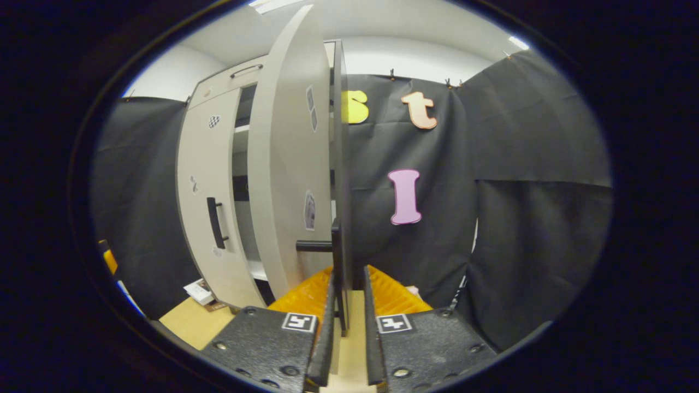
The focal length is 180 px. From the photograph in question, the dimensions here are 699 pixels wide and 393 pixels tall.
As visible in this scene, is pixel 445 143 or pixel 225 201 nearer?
pixel 225 201

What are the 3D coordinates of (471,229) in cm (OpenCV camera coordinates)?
(71.7, 19.4, 85.4)

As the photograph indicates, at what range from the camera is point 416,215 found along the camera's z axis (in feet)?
2.85

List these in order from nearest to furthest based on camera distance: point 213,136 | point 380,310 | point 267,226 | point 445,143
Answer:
point 380,310 → point 267,226 → point 213,136 → point 445,143

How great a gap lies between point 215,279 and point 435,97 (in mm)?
1463

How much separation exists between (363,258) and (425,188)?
21.79 inches

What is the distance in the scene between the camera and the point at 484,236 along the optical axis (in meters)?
0.76

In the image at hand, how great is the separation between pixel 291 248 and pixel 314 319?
0.225ft

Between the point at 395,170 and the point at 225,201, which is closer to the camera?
the point at 225,201

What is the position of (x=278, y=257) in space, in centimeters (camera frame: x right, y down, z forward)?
(-4.7, 4.2, 10.1)

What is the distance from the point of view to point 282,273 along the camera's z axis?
10.3 centimetres

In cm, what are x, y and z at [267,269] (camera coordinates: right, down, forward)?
(-5.8, 5.5, 10.3)

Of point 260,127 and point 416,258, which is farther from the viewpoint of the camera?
point 416,258

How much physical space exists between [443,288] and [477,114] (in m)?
1.29

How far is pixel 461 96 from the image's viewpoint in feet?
2.51

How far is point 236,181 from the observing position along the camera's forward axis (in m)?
0.66

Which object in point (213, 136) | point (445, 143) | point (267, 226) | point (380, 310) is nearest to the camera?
point (380, 310)

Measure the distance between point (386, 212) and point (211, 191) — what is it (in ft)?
2.54

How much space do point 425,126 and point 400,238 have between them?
2.338ft

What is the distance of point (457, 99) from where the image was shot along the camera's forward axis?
0.79 metres

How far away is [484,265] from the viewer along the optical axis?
73.5cm

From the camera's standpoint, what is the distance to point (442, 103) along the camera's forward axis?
801 mm

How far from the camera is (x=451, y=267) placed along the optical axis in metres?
0.92
